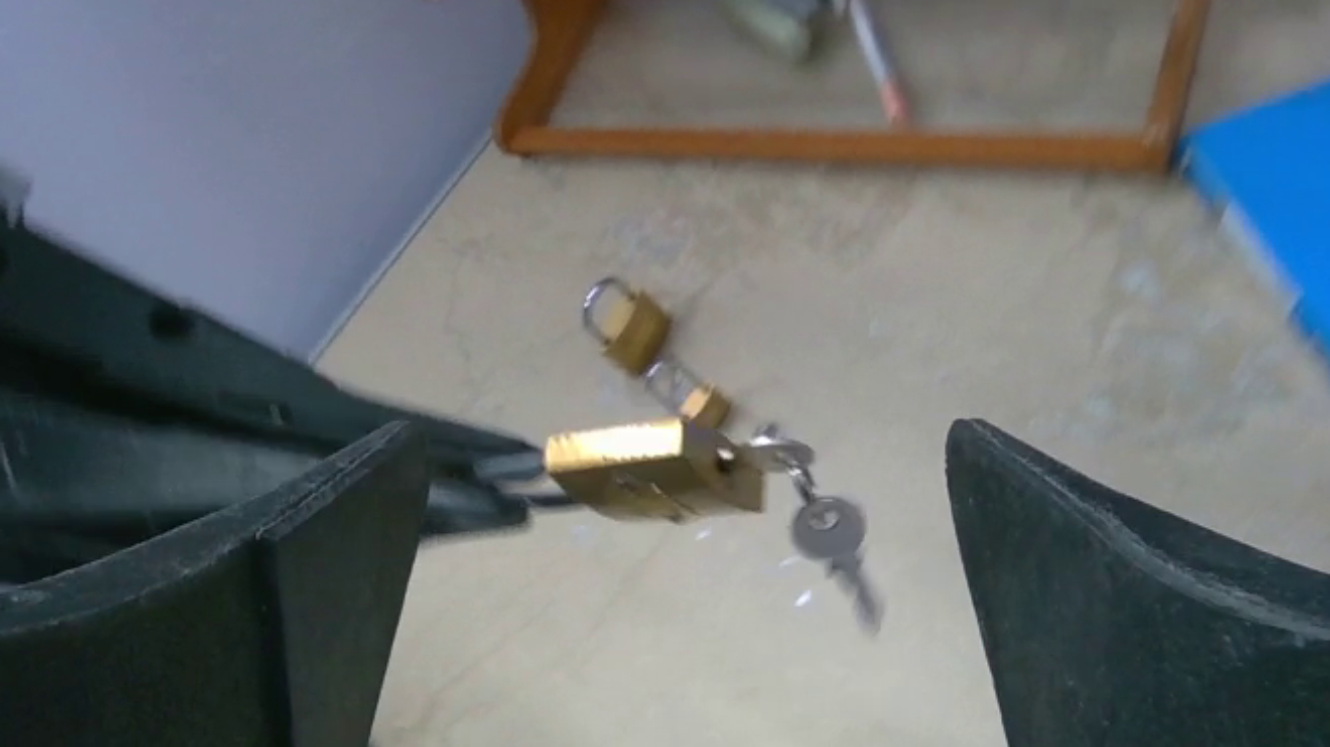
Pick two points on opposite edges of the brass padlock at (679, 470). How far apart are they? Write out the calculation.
Physical size ≈ 4.2 cm
Edge pixels: (547, 470), (762, 470)
Apparent size = 762 − 547 = 215 px
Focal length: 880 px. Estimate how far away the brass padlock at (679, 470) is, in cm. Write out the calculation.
Depth = focal length × physical size ÷ apparent size = 880 × 4.2 ÷ 215 = 17.2 cm
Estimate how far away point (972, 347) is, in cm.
47.0
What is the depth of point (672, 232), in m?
0.614
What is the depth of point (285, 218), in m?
0.739
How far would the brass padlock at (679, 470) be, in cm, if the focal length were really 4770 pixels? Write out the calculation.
Depth = focal length × physical size ÷ apparent size = 4770 × 4.2 ÷ 215 = 93.2 cm
